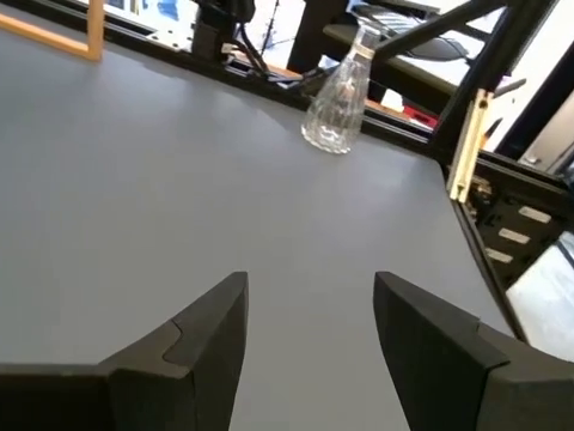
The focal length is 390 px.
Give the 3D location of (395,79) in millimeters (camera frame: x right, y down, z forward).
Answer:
(211, -266, 767)

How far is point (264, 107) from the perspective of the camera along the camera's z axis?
1.708 ft

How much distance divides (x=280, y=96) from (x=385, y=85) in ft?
1.069

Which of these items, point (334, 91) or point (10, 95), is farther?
point (334, 91)

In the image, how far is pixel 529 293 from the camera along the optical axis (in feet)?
6.660

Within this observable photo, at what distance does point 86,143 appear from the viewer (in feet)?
1.078

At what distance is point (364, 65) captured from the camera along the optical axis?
433 mm

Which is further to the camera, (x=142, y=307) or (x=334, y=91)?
(x=334, y=91)

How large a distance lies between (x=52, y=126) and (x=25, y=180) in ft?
0.272

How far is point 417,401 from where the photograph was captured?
0.081 meters

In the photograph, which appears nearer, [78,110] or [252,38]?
[78,110]

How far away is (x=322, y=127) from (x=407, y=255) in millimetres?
193

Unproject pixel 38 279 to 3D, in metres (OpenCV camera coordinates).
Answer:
(-0.140, 0.036, 0.212)

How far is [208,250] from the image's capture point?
276 millimetres

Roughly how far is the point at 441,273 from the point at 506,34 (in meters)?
0.321

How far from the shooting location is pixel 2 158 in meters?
0.279

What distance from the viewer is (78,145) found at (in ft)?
1.055
